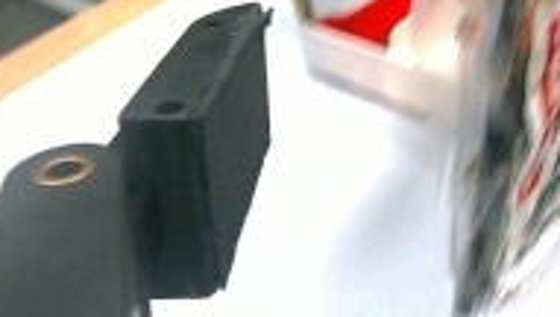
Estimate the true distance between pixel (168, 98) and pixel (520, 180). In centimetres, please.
14.3 cm
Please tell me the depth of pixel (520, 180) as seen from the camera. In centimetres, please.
19.5 cm
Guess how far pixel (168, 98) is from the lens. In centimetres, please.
8.4 cm
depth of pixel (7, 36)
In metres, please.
1.781 m
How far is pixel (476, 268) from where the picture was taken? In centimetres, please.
21.1 cm
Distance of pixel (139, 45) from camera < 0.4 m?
nope
